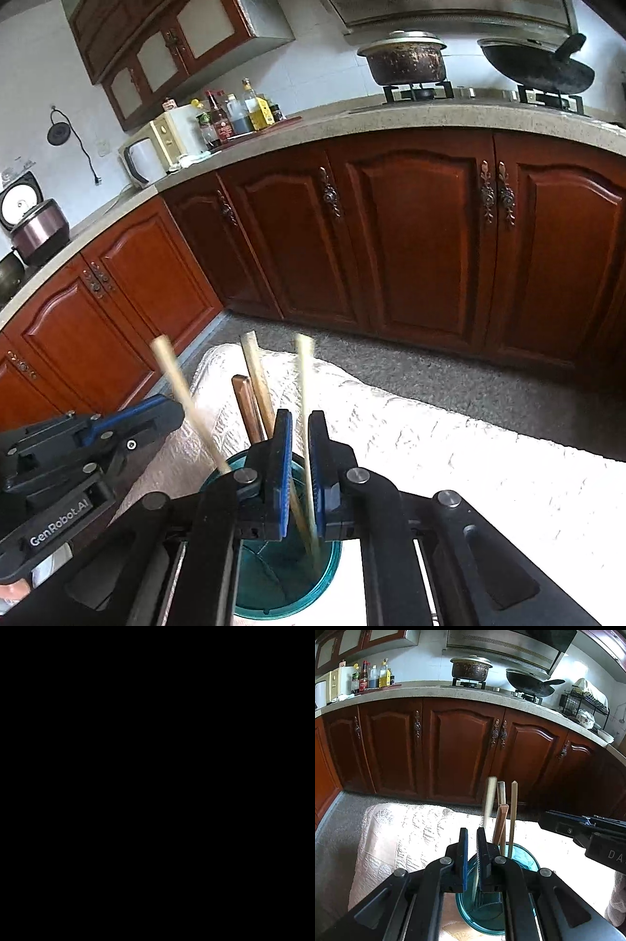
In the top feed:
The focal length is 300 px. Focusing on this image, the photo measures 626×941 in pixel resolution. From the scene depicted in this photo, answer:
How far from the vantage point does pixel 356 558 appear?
203 mm

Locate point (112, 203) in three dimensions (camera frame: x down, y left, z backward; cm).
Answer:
(-59.8, 102.6, -120.8)

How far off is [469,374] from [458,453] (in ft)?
2.544

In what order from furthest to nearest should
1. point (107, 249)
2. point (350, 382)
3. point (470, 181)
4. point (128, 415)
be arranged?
point (107, 249) → point (470, 181) → point (350, 382) → point (128, 415)

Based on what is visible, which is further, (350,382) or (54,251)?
(54,251)

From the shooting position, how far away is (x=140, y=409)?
0.134m

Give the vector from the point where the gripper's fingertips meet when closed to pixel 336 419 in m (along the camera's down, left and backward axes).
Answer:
(0.059, -0.032, -0.161)

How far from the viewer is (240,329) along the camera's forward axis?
139.2 cm

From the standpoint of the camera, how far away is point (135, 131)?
1288 millimetres

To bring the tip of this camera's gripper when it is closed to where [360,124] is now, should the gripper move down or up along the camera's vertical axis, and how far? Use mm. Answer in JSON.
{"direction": "up", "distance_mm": 460}

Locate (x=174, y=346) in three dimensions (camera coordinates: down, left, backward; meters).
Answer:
(0.143, 0.629, -1.245)

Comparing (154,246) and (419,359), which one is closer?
(419,359)

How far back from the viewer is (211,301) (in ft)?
4.577

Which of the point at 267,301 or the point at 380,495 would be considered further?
the point at 267,301

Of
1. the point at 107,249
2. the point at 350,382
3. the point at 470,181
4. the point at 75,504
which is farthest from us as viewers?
the point at 107,249

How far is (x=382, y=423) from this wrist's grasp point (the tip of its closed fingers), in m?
0.166

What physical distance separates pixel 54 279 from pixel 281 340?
3.136ft

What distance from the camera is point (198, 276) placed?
1296 mm

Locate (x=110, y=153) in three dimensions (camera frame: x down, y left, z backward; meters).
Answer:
(-0.946, 1.112, -1.205)

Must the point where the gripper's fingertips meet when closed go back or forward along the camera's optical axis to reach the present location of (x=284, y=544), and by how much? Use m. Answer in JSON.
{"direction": "forward", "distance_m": 0.058}

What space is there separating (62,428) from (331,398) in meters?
0.248

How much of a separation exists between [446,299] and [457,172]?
14.22 inches

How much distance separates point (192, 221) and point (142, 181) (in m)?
0.347

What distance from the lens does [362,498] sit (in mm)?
68

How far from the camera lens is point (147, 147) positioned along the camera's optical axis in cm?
100.6

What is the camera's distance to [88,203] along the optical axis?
3.843 ft

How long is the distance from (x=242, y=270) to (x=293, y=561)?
42.80 inches
